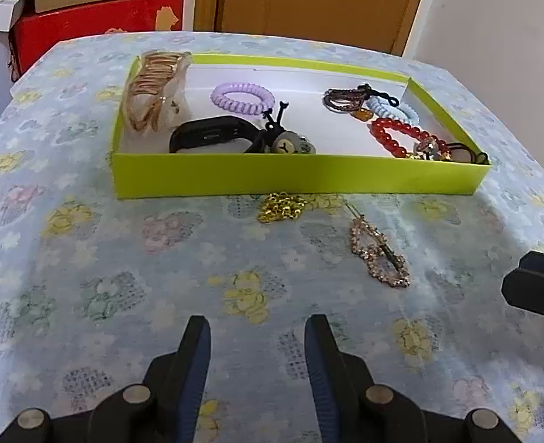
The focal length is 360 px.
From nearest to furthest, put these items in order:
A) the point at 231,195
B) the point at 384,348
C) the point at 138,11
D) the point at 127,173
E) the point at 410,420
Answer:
the point at 410,420
the point at 384,348
the point at 127,173
the point at 231,195
the point at 138,11

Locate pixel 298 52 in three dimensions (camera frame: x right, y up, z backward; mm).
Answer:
(34, 213, -419)

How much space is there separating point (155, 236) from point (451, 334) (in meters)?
0.173

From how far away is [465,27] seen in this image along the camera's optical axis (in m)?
1.115

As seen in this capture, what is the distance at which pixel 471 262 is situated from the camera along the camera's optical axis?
217 millimetres

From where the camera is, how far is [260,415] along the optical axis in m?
0.134

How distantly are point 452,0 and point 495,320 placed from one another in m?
1.457

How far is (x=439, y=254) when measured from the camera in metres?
0.217

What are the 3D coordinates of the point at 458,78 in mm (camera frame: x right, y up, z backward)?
(758, 579, -1229)

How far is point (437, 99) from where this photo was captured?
40.8cm

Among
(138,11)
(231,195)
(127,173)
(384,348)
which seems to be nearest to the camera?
(384,348)

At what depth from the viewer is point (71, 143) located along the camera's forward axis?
23.2cm

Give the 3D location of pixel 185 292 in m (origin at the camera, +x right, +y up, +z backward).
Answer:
(-0.042, -0.034, -0.168)

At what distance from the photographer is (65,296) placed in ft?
0.499

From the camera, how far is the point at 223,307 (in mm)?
166

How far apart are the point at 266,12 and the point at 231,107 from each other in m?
0.868

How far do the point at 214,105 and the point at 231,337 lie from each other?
20.1cm

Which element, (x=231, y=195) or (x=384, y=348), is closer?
(x=384, y=348)

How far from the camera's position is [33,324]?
0.453ft

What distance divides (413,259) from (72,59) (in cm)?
39.8

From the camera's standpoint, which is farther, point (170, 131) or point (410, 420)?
point (170, 131)

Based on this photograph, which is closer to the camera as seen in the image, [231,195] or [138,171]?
[138,171]

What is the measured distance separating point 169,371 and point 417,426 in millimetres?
62
